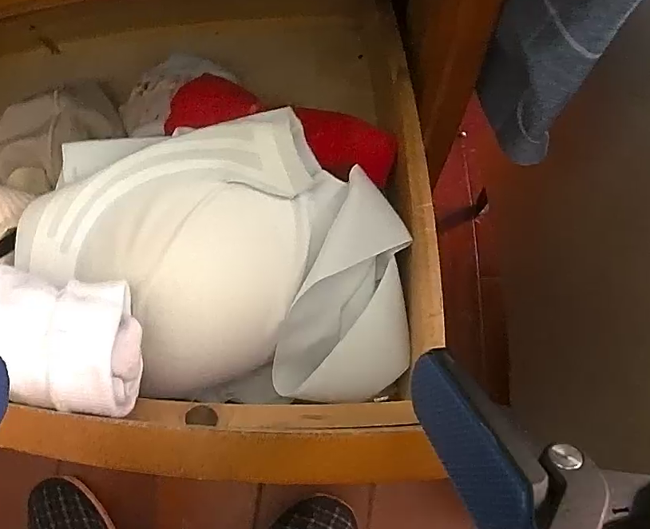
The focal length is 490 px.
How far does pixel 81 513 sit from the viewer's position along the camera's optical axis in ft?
1.350

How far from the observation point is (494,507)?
0.258 feet

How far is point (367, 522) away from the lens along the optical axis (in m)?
0.481

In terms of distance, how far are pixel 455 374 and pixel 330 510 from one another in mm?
414

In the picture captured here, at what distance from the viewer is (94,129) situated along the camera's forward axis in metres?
0.282

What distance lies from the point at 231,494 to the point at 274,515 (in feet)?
0.169

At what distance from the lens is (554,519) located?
0.063 metres

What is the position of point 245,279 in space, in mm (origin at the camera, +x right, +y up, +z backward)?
(-35, -7, -216)

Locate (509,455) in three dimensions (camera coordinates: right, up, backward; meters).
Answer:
(0.034, -0.034, -0.079)

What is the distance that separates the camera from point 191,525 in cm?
46.5

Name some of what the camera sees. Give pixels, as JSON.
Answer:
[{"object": "large white garment", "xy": [204, 261]}]

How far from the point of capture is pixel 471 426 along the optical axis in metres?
0.089

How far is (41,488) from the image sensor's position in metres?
0.427
